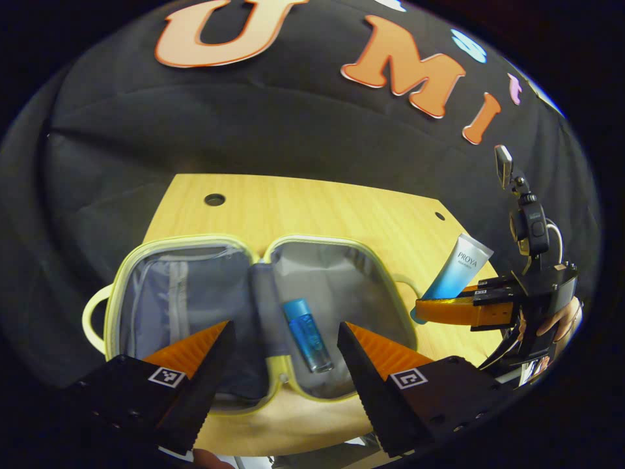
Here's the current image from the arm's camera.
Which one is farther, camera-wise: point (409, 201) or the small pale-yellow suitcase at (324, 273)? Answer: Point (409, 201)
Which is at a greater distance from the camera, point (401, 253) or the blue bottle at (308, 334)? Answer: Point (401, 253)
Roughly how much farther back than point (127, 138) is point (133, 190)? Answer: ~5.1 inches
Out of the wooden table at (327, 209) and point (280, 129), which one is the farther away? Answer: The wooden table at (327, 209)
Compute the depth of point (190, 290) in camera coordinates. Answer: ~11.1 inches
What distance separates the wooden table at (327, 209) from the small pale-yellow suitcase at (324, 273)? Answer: ~10.4 inches
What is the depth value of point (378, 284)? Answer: ~15.1 inches
